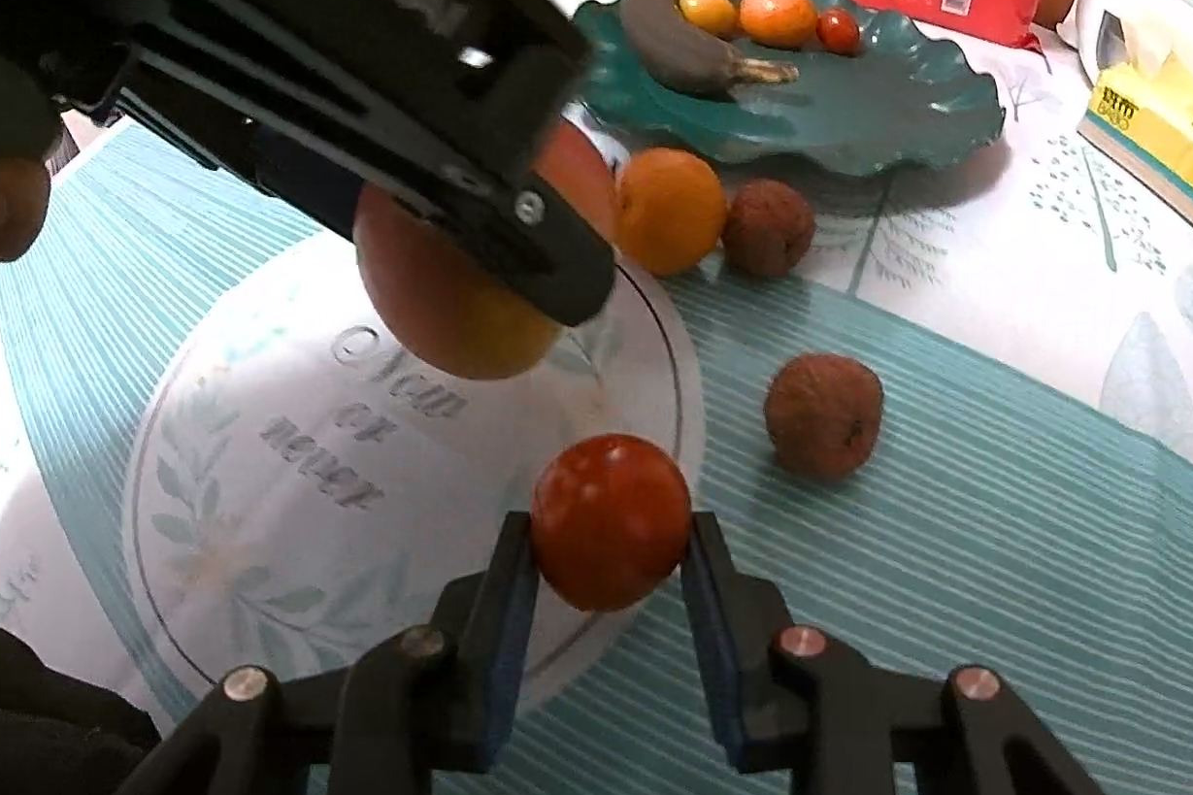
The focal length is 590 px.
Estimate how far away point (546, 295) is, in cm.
10.9
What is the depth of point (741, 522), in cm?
14.5
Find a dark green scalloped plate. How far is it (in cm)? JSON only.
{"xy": [884, 107], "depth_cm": 25.9}
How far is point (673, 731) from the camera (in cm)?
11.5
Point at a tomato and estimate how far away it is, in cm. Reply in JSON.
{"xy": [609, 505], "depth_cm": 10.3}
